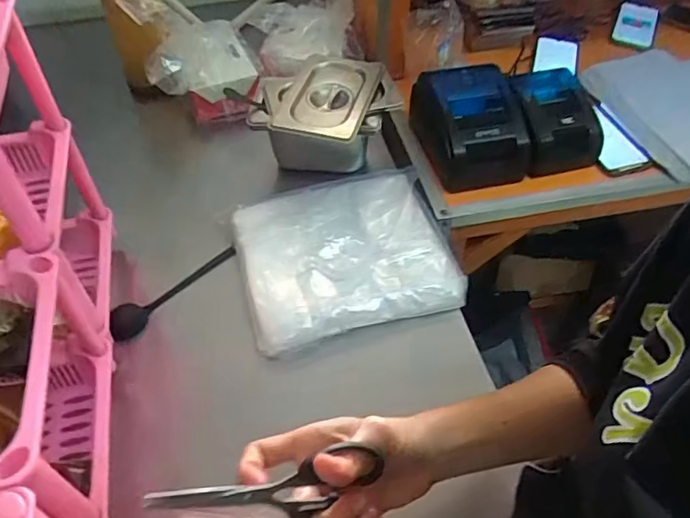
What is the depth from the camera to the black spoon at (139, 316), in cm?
69.1
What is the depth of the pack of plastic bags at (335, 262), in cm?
71.3
